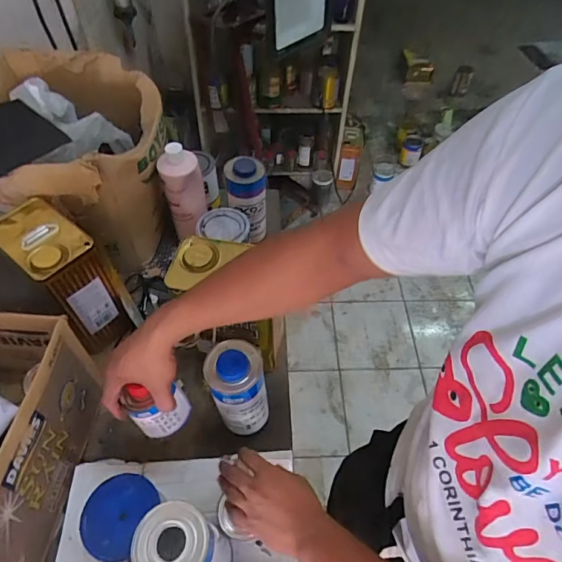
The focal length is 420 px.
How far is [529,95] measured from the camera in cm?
25.7

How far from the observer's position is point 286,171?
6.698 ft

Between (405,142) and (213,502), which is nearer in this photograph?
(213,502)

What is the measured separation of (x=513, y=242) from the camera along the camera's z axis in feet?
0.88

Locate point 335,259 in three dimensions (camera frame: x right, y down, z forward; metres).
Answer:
(0.057, -0.023, 0.441)

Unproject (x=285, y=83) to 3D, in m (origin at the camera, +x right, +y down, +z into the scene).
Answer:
(0.019, -0.824, 1.751)

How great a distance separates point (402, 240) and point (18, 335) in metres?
0.62

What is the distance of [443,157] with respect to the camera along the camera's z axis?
1.025 feet

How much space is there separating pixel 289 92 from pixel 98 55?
108.9cm

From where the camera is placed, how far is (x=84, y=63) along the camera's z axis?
2.874 feet

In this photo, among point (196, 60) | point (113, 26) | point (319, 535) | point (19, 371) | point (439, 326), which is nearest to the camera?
point (319, 535)

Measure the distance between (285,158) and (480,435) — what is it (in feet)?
5.95

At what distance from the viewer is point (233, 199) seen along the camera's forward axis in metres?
0.85

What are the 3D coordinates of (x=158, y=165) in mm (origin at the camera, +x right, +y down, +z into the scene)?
(-237, -223, 812)

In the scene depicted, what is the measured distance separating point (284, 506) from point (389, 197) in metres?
0.37

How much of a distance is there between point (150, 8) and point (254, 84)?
0.49 metres

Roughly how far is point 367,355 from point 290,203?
2.831ft

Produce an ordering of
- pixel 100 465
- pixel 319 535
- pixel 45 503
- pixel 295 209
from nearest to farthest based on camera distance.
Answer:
1. pixel 319 535
2. pixel 45 503
3. pixel 100 465
4. pixel 295 209

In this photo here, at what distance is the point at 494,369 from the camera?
314mm

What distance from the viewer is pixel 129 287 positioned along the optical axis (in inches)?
35.29

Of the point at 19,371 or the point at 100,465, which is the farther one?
the point at 19,371

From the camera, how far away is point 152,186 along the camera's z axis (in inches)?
33.01

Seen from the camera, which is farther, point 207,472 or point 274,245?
point 207,472
